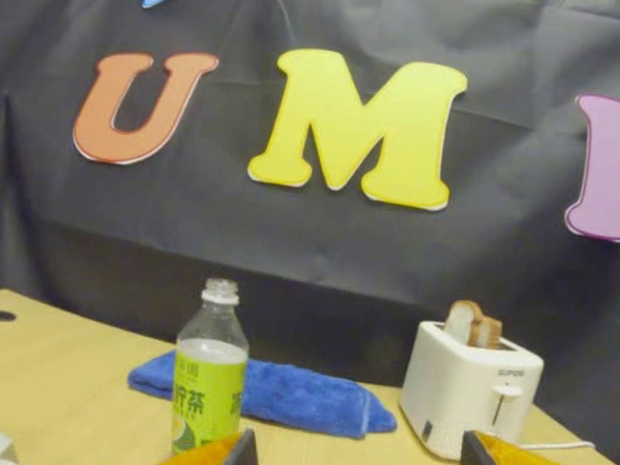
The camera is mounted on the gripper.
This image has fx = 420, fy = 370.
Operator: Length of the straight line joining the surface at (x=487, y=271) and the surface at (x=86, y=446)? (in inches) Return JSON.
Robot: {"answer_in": 25.3}
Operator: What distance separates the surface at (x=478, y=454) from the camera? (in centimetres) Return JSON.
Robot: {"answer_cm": 11.1}
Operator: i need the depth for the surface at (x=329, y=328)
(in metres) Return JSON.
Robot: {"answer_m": 0.692}
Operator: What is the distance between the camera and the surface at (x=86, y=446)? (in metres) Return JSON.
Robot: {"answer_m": 0.318}
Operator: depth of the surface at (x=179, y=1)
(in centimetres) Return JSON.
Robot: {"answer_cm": 87.4}
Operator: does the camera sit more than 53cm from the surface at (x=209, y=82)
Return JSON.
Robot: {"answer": true}
